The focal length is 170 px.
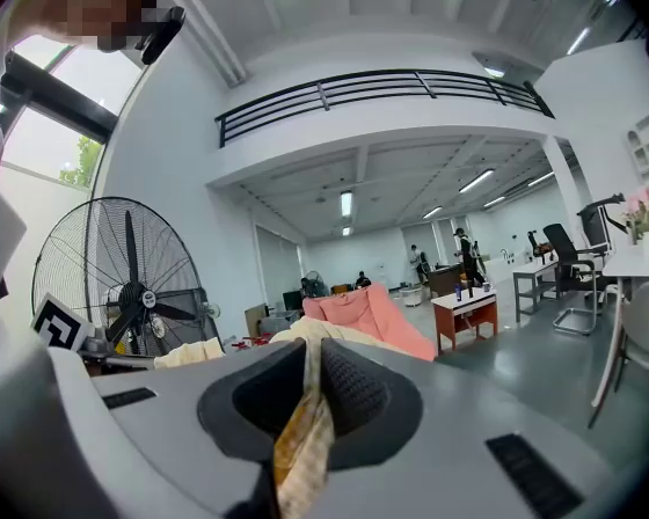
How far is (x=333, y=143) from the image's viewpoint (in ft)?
6.252

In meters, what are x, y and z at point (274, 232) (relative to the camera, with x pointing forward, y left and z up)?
(4.445, 1.320, 0.712)

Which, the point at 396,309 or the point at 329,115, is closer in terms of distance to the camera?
the point at 396,309

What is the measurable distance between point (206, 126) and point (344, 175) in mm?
2623

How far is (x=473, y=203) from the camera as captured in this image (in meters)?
5.262

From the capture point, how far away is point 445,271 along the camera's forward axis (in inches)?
192.07

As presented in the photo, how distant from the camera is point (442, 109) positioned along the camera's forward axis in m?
1.714

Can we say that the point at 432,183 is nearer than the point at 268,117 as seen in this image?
No

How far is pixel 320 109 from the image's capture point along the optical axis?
2.077 meters

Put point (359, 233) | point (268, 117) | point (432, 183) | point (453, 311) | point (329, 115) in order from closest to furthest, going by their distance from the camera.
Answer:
point (453, 311), point (329, 115), point (268, 117), point (432, 183), point (359, 233)

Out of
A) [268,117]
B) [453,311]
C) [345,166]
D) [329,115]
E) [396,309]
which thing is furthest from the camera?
[345,166]

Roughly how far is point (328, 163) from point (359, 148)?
691 mm

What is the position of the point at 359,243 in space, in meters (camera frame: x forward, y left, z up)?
(5.982, -1.220, 0.532)

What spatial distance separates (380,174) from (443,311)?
2923 millimetres

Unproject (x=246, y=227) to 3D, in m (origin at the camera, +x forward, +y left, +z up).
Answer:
(3.070, 1.465, 0.594)

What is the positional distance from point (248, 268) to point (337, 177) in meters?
2.436

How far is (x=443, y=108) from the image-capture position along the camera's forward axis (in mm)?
1712

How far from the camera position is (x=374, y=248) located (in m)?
5.919

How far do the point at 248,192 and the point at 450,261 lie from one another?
657.0 cm

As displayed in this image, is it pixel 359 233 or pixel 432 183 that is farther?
pixel 359 233

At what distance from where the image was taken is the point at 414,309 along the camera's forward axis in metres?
4.557

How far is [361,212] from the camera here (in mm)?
5701

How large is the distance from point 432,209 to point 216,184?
6.472 m
